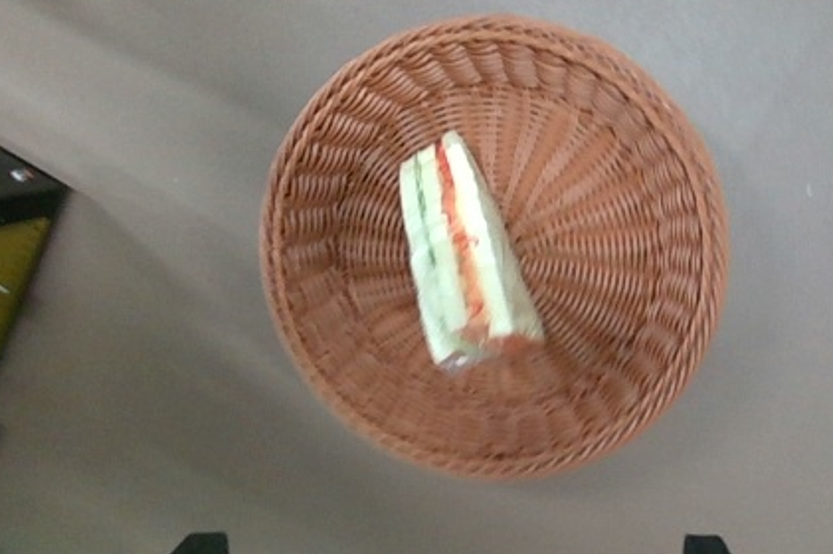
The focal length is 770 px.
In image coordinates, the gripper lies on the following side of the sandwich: right.
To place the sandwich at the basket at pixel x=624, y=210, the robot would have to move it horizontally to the right in the image.
